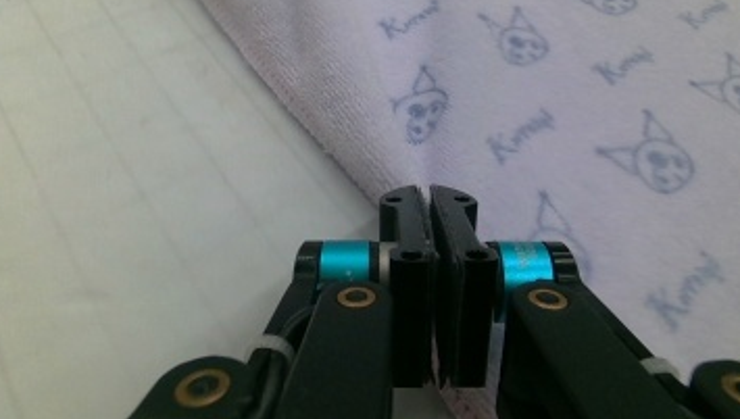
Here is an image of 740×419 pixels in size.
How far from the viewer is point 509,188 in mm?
124

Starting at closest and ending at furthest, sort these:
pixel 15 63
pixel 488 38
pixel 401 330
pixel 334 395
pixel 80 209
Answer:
pixel 334 395, pixel 401 330, pixel 80 209, pixel 15 63, pixel 488 38

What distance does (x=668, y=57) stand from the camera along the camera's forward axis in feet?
0.575

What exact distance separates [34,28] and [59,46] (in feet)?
0.043

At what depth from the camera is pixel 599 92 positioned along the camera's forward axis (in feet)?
0.530

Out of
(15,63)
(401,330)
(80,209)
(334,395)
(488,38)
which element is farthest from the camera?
(488,38)

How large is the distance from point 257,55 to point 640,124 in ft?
0.437

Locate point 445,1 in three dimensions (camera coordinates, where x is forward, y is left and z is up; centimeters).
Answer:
(17.5, -2.9, 8.1)

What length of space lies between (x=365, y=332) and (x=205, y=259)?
0.207 ft

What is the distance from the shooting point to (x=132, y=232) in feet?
0.373

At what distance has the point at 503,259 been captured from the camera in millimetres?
80

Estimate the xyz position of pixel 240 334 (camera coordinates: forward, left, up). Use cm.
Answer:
(10.3, 2.9, -2.8)

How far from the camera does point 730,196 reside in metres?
0.141

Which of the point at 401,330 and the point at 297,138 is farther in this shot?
the point at 297,138

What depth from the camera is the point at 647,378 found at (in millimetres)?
54

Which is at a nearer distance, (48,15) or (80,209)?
(80,209)

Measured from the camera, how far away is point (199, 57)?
147 millimetres

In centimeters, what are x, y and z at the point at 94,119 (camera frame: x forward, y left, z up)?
(13.0, 7.9, 2.6)

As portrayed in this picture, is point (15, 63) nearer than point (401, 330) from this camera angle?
No

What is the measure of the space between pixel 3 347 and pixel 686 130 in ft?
0.691

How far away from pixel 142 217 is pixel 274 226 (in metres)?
0.033

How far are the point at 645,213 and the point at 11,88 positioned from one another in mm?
190

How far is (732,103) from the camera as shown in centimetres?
16.9
